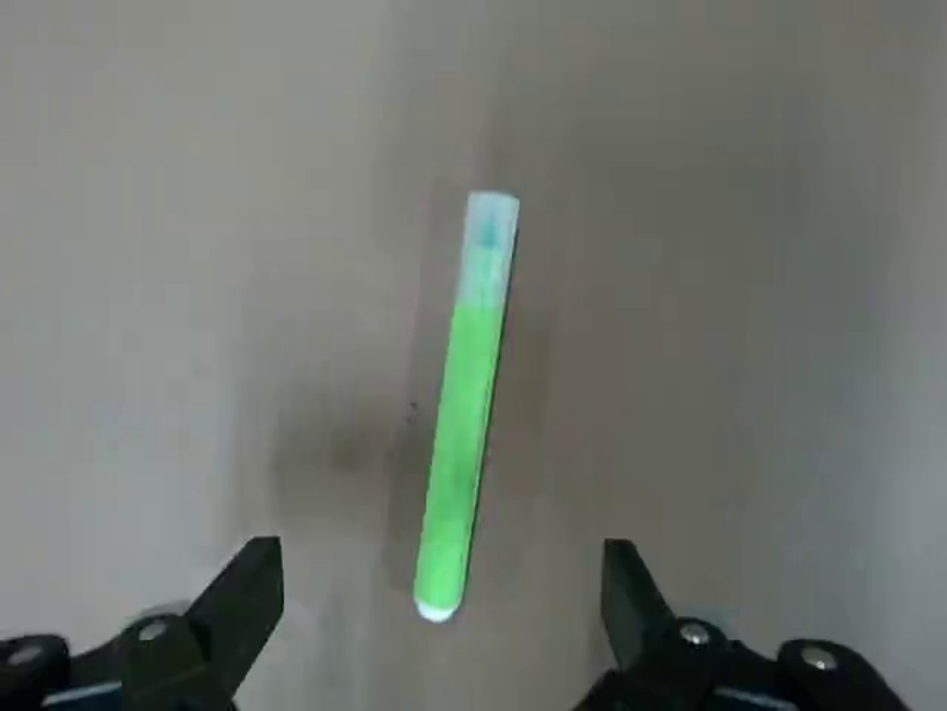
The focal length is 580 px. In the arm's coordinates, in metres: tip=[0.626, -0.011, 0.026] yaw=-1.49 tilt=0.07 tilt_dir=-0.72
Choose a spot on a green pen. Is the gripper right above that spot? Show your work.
Green pen: at (466, 409)
Where the gripper would land: (446, 529)
Error right in the picture ~ 0.007 m
Error up in the picture ~ 0.036 m
Picture right, in the arm's axes = (cos(yaw), sin(yaw)) = (cos(-1.49), sin(-1.49)) = (0.081, -0.997)
Picture up, in the arm's axes = (-sin(yaw), cos(yaw)) = (0.997, 0.081)
Move = error right * picture right + error up * picture up = 0.007 * (0.081, -0.997) + 0.036 * (0.997, 0.081) = (0.036, -0.004) m
New position = tip + move = (0.626, -0.011) + (0.036, -0.004) = (0.662, -0.015) m
Distance to move = sqrt(0.036**2 + (-0.004)**2) = 0.036 m
Lined up (within 0.02 m)? 0.036 >= 0.02, so no
